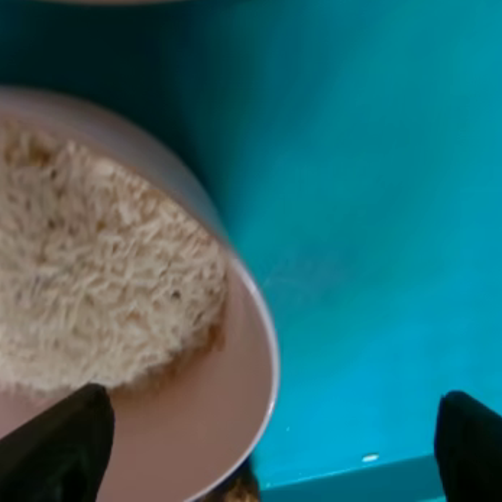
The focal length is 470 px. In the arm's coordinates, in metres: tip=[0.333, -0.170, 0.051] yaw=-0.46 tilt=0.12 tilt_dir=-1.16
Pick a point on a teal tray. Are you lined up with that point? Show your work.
Teal tray: at (424, 128)
Going straight down, the gripper lands at: (267, 372)
Gap right in the picture: about 0.044 m
Gap up in the picture: about 0.041 m
Picture right, in the arm's axes = (cos(yaw), sin(yaw)) = (cos(-0.46), sin(-0.46)) = (0.896, -0.444)
Picture up, in the arm's axes = (-sin(yaw), cos(yaw)) = (0.444, 0.896)
Move = gap right * picture right + gap up * picture up = 0.044 * (0.896, -0.444) + 0.041 * (0.444, 0.896) = (0.058, 0.017) m
Target = tip + move = (0.333, -0.170) + (0.058, 0.017) = (0.391, -0.153) m
Distance to move = sqrt(0.058^2 + 0.017^2) = 0.060 m
Lined up (within 0.02 m)? 0.060 >= 0.02, so no
